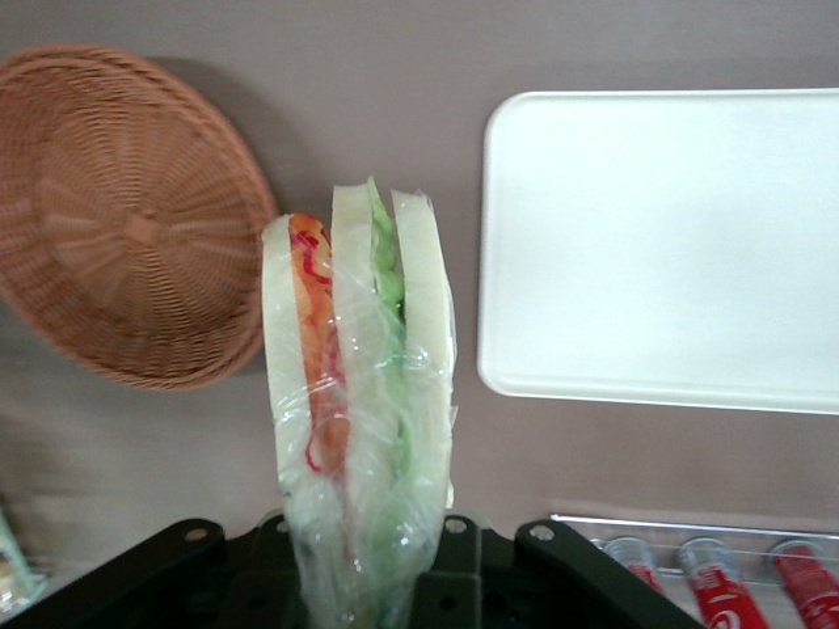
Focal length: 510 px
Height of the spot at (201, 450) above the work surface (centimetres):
0
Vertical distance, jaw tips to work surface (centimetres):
31
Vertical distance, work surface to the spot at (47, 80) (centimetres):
4
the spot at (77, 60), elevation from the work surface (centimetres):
5
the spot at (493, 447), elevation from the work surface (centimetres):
0
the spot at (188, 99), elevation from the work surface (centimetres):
6
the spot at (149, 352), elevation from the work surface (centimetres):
3
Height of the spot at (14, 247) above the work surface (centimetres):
3
